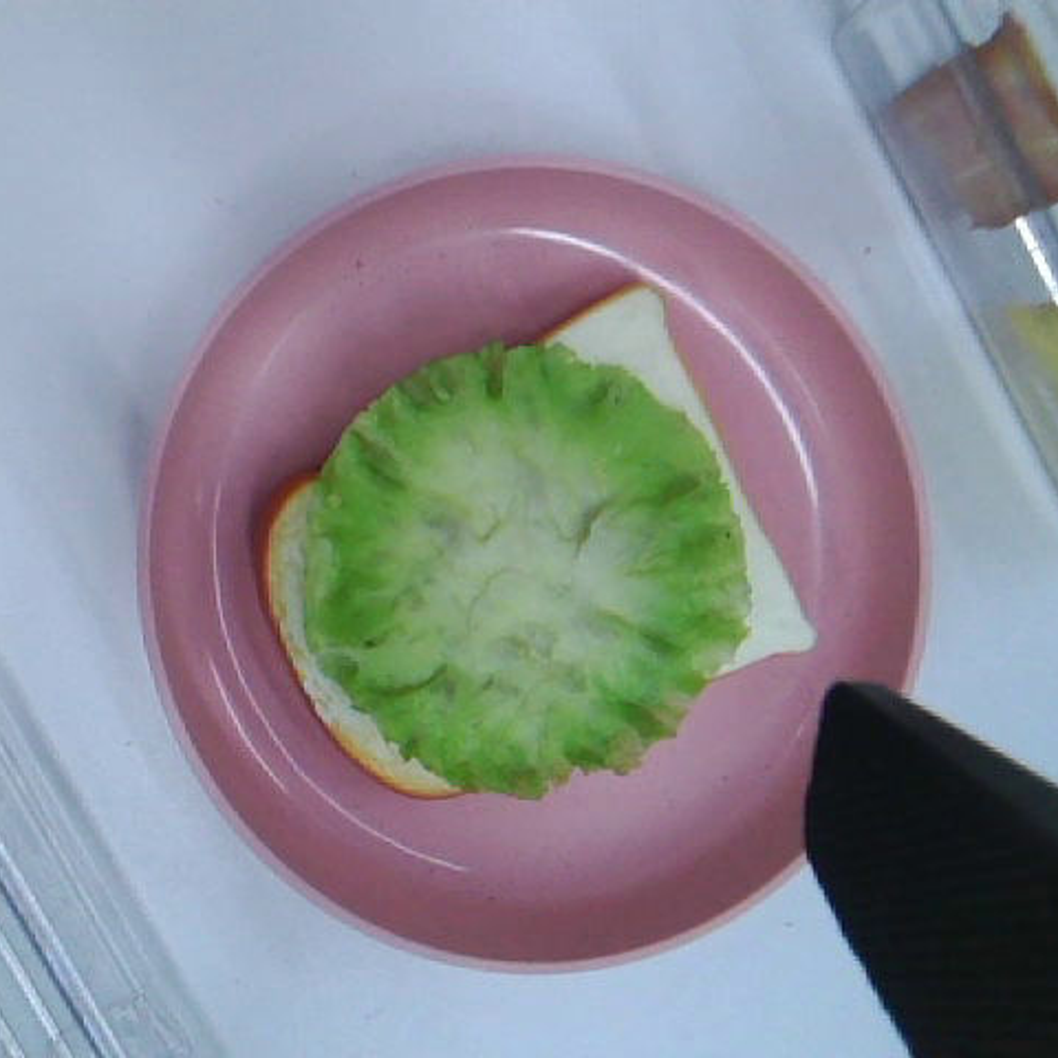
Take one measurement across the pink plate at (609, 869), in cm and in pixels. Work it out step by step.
Actual span ≈ 20.8 cm
Edges: (319, 899), (734, 219)
Span in the image = √((734 - 319)² + (899 - 219)²) = 797 px
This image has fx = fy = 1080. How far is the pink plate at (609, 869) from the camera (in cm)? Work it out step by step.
Distance from the camera = focal length × actual span / span in the image = 1080 × 20.8 / 797 = 28.2 cm
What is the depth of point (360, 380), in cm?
30.2
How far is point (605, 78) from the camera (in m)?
0.32
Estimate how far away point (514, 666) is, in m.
0.28
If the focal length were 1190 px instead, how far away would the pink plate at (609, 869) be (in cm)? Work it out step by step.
Distance from the camera = focal length × actual span / span in the image = 1190 × 20.8 / 797 = 31.1 cm
